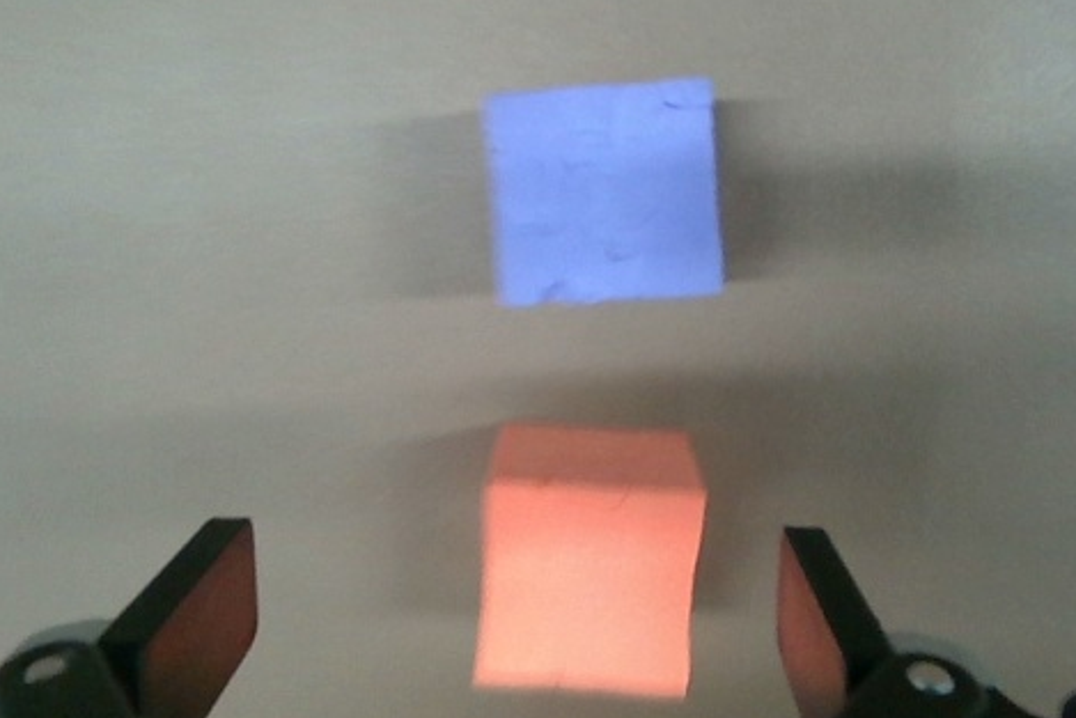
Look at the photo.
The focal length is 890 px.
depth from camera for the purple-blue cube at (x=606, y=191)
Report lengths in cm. 24.1 cm
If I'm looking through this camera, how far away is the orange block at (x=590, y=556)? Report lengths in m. 0.253 m
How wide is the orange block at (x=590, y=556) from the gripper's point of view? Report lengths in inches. 2.4 in
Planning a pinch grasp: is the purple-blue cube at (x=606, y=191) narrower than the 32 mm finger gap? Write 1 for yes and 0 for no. 0
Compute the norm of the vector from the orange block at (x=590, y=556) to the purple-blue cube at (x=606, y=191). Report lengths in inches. 4.1 in
